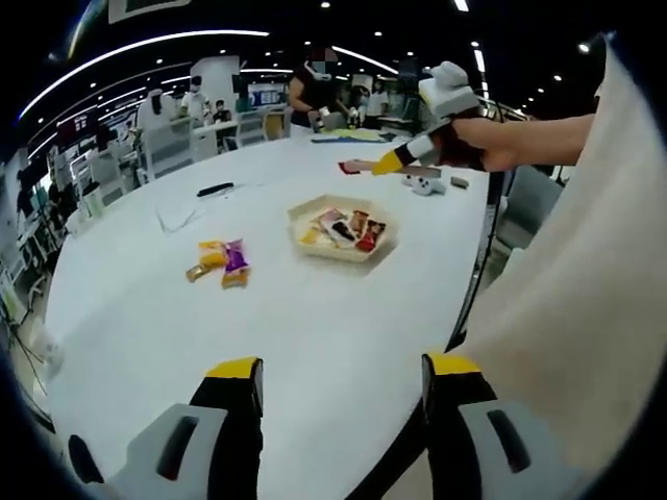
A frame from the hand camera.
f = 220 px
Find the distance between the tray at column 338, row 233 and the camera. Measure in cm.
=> approximately 41 cm
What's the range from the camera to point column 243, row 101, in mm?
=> approximately 2852 mm
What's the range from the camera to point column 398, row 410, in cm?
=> approximately 19 cm
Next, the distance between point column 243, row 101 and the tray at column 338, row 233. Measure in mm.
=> approximately 3901 mm
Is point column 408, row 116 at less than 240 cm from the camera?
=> yes
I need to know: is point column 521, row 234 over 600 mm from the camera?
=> yes
